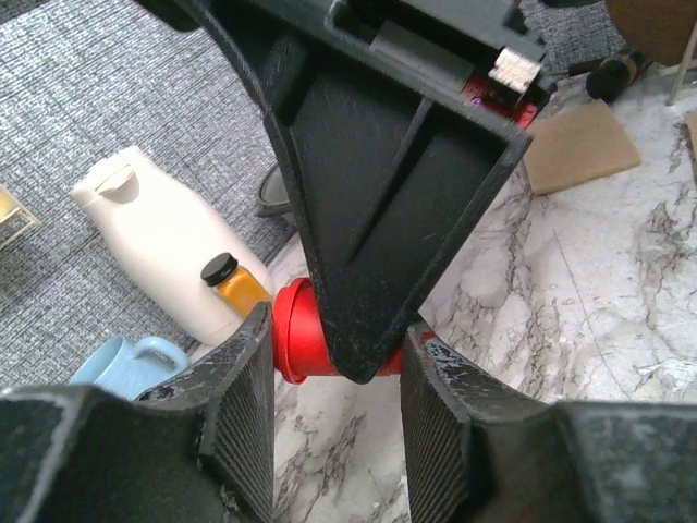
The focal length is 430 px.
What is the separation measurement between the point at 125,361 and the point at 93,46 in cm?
40.9

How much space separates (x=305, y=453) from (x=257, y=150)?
52.7 centimetres

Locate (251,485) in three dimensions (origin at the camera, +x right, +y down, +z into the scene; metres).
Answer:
(-0.020, 0.046, 0.087)

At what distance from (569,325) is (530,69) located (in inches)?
10.76

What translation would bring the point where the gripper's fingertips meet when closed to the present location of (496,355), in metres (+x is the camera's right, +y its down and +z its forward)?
(0.121, 0.054, 0.182)

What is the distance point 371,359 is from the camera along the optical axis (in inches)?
4.79

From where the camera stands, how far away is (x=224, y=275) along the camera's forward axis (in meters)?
0.47

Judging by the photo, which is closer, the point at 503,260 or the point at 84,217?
the point at 503,260

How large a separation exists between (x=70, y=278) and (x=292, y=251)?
0.30m

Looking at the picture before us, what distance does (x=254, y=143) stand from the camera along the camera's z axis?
0.73m

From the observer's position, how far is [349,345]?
0.12m

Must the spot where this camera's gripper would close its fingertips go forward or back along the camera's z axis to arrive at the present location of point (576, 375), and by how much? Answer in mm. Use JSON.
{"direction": "forward", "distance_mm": 137}

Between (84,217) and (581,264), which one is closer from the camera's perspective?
(581,264)

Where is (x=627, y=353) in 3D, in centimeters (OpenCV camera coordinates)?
(18.5, 6.0, 27.9)

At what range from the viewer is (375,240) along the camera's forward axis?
11.4cm

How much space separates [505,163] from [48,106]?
0.61 m

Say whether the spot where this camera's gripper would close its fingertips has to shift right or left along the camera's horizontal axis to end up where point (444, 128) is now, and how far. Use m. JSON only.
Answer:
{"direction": "right", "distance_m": 0.029}

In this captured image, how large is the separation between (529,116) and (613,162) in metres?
0.38

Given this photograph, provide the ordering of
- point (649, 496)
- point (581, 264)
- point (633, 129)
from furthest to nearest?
point (633, 129)
point (581, 264)
point (649, 496)

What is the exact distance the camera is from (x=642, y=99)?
0.48 metres

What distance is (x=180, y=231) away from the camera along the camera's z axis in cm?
48.6

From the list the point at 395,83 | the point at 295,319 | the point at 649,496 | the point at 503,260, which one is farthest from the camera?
the point at 503,260

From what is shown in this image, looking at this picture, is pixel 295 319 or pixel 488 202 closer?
pixel 488 202

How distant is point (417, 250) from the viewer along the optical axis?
111 mm

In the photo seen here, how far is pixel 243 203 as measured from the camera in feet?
2.35

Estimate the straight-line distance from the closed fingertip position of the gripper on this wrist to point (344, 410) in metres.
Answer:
0.24

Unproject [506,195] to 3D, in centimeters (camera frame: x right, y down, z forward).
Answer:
(17.7, -7.5, 47.5)
